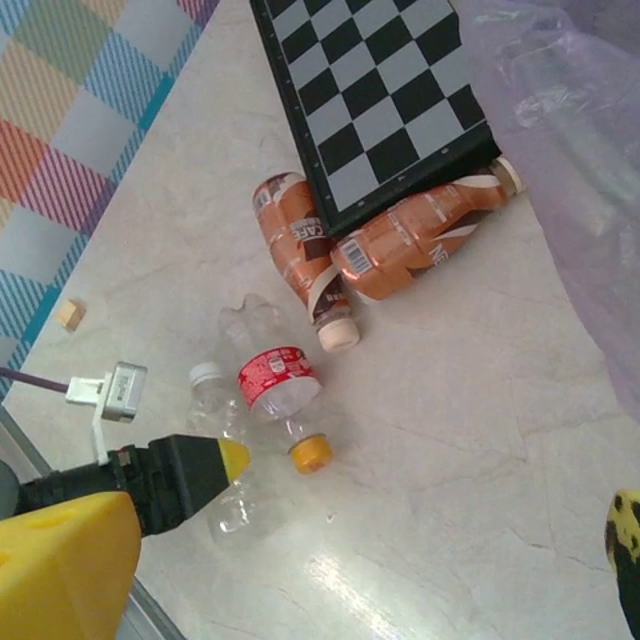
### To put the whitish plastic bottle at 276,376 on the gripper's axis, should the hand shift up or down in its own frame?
down

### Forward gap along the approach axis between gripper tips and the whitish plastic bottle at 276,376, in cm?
27.8

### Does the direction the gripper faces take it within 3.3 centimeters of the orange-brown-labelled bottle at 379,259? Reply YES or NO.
NO

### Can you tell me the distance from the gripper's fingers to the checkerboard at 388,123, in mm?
409

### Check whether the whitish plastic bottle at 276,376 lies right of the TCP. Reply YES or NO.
NO

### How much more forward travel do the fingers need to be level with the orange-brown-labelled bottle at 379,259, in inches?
11.9

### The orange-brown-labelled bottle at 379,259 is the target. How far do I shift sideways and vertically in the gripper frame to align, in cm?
right 0.9 / down 5.8

